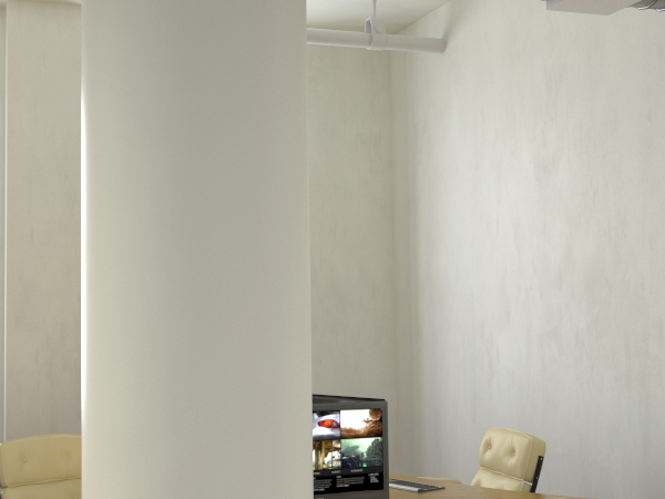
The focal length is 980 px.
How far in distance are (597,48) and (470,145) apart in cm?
167

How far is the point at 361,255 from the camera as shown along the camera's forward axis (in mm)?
9418

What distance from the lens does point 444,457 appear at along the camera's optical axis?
860cm

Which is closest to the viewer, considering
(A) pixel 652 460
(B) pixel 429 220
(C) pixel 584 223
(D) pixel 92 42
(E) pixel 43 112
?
(D) pixel 92 42

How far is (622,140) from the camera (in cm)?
659

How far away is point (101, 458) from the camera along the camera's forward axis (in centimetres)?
201

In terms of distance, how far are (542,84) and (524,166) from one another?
0.61 meters

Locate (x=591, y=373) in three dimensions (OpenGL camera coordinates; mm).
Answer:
(1706, -828, -6840)

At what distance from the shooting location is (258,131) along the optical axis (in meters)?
2.05

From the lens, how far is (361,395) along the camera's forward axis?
9318 mm

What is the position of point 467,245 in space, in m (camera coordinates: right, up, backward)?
(1.09, 0.03, -8.33)

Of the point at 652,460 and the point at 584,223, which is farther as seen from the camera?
the point at 584,223

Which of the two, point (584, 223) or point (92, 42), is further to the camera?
point (584, 223)

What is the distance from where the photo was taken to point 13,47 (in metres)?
8.05

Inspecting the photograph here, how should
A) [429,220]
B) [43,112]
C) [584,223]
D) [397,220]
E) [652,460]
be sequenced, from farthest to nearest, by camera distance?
[397,220], [429,220], [43,112], [584,223], [652,460]

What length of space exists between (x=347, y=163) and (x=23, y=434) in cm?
389

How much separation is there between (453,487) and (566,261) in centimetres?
205

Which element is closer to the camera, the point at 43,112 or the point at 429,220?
the point at 43,112

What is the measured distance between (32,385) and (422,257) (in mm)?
3617

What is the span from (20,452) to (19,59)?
3.80 metres

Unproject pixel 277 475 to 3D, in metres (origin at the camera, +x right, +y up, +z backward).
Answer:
(-0.11, -0.47, -2.03)

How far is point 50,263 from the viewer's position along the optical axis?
8.04 meters

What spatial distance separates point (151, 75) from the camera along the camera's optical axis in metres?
2.01
